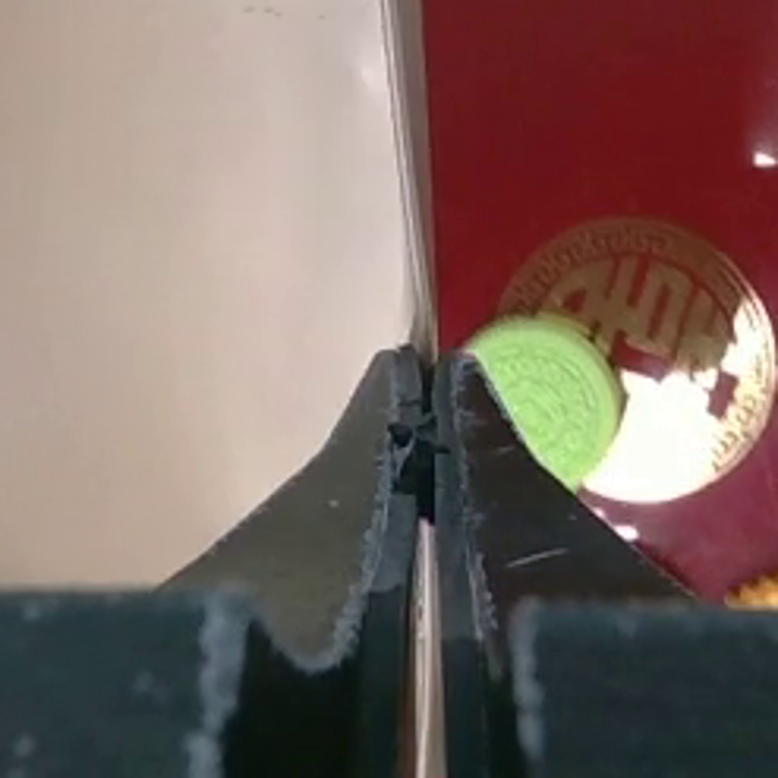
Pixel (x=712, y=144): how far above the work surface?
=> 0.0 cm
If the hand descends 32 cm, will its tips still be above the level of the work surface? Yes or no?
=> no
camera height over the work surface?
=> 29.8 cm
